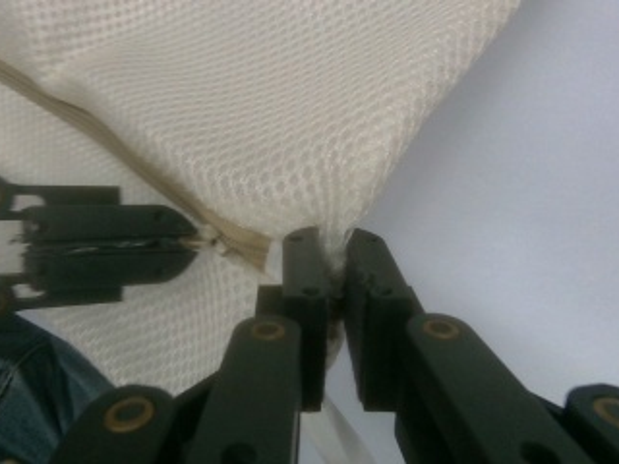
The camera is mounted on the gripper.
Distance of the tan zipper at (111, 140) from the lens? A rough figure will do. -> Looks like 16 centimetres.
Compute the depth of pixel (540, 273) in camera coordinates. A rough figure will do. -> 17 centimetres.
What's the depth of pixel (467, 254) in this frame? A rough figure will do. -> Depth: 18 centimetres.
Distance from pixel (151, 227) to the tan zipper at (111, 140)? A rough figure will do. -> About 7 centimetres apart.
Depth of pixel (302, 43) from the viewer? A rough figure will do. -> About 15 centimetres from the camera.
